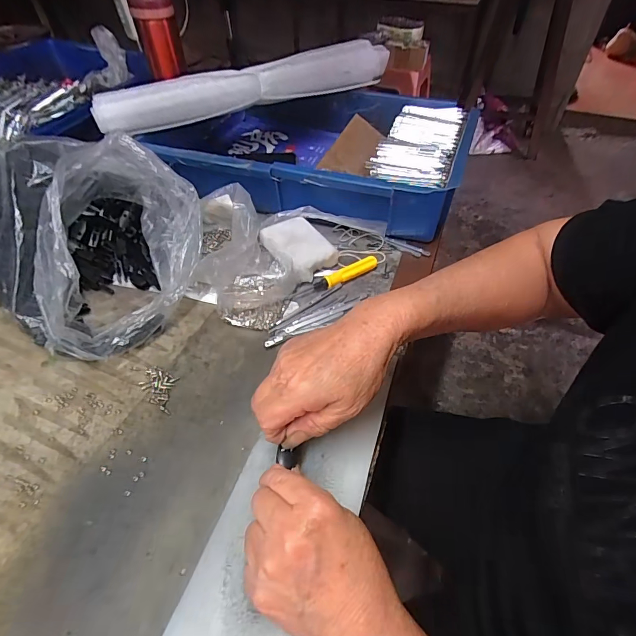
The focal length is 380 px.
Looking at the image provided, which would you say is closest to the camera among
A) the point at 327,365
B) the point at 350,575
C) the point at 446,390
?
the point at 350,575

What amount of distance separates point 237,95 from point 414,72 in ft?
3.742

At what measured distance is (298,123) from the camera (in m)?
0.677

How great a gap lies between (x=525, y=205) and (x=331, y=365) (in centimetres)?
164.7

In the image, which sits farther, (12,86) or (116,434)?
(12,86)

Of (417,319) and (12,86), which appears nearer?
(417,319)

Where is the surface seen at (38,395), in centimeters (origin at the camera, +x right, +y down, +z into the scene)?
(-24.6, 7.2, 35.4)

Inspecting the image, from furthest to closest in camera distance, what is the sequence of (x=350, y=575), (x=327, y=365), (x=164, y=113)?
(x=164, y=113), (x=327, y=365), (x=350, y=575)

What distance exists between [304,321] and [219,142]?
405 millimetres

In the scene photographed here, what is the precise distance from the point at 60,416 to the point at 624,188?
80.42 inches

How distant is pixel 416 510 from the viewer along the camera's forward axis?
40.2 cm

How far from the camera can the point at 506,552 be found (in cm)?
27.4

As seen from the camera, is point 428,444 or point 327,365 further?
point 428,444

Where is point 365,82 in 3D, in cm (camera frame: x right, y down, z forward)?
(7.7, -35.6, 61.3)

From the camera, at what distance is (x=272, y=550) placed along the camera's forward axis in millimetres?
205

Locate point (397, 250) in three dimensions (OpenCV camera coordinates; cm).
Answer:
(10.1, -8.1, 47.6)

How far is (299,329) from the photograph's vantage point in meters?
0.388

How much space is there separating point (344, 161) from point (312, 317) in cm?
27.1

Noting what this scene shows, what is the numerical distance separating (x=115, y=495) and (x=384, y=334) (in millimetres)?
234

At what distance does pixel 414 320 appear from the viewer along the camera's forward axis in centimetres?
26.8

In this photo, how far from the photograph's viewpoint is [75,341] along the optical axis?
1.174ft

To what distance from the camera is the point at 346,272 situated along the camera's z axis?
0.437m

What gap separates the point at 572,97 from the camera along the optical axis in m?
1.907
